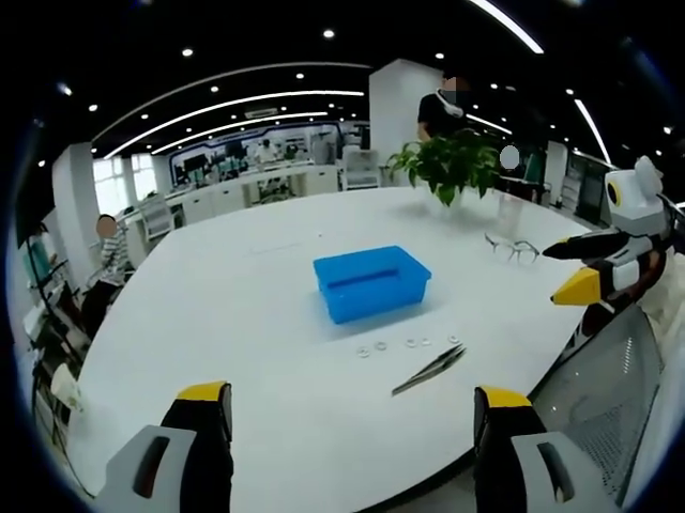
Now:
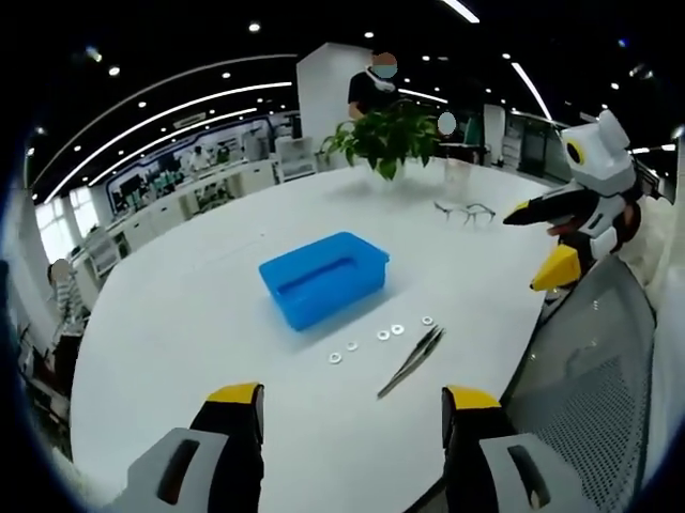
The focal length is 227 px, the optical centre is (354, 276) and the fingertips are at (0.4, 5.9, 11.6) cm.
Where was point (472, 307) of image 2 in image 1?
[497, 335]
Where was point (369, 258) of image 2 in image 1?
[414, 273]
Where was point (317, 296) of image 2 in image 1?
[361, 296]
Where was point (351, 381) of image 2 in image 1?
[373, 375]
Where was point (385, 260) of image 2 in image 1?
[427, 277]
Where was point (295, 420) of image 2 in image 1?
[314, 400]
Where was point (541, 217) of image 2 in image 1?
[577, 254]
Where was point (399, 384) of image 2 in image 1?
[414, 388]
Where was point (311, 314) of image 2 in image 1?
[352, 312]
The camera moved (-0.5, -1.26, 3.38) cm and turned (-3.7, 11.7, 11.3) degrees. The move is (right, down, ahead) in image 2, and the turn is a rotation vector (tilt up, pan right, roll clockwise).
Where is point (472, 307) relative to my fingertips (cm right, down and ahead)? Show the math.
In image 1: (497, 335)
Lens distortion: too large to triangulate
Depth by eye ≈ 29.4 cm
Right of the camera ≈ 17.0 cm
Down from the camera ≈ 4.4 cm
From the fingertips = (right, down, depth) - fingertips = (17.0, 4.4, 29.4) - (0.4, 5.9, 11.6) = (16.6, -1.5, 17.8) cm
Between the fingers? no
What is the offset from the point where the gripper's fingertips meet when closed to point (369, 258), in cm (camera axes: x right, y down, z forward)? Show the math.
In image 1: (414, 273)
Lens distortion: small
With the camera's turn undone = (414, 273) rotated by (3.7, -11.7, -11.3) degrees = (364, 252)
Parallax in y = 252 - 258 = -6 px, too small to triangulate
Depth by eye ≈ 36.1 cm
Right of the camera = (x - centre x) * depth / focal length = (369 - 354) * 36.1 / 227 = 2.4 cm
Down from the camera = (y - centre y) * depth / focal length = (258 - 276) * 36.1 / 227 = -2.9 cm
From the fingertips = (right, down, depth) - fingertips = (2.4, -2.9, 36.1) - (0.4, 5.9, 11.6) = (2.0, -8.8, 24.5) cm
Between the fingers? no
